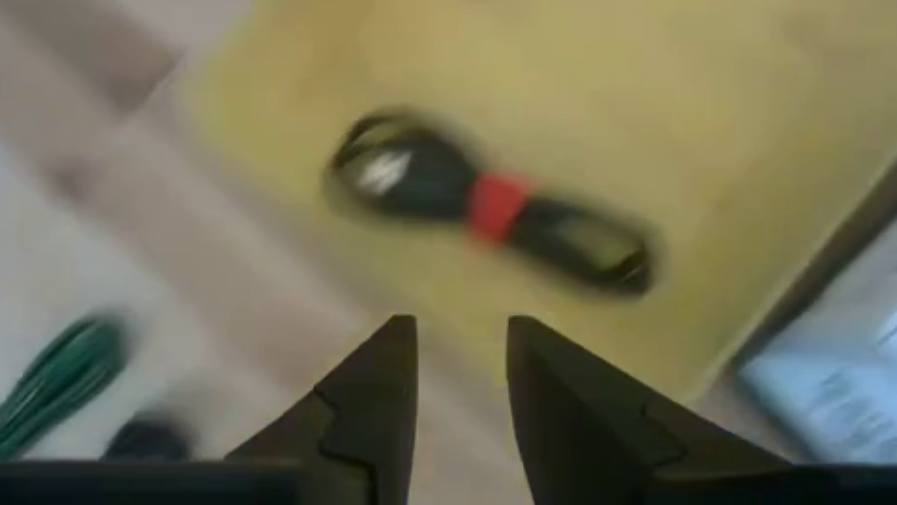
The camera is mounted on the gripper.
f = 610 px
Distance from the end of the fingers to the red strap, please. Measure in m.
Approximately 0.122 metres.
